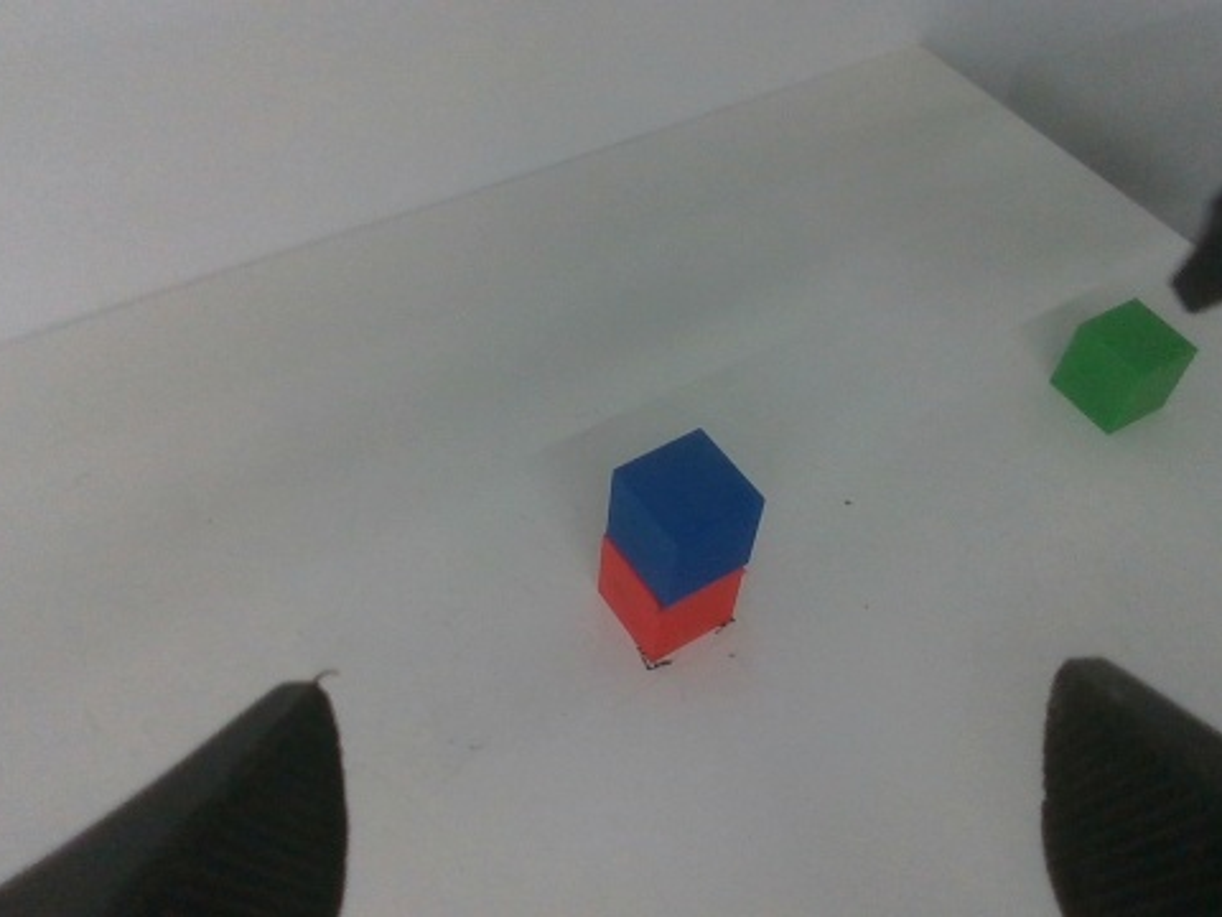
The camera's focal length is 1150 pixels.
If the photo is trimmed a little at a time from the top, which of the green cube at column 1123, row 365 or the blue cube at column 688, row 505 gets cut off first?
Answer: the green cube
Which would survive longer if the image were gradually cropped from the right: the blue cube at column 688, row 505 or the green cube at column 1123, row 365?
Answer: the blue cube
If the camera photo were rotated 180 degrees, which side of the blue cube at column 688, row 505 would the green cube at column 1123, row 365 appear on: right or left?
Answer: left
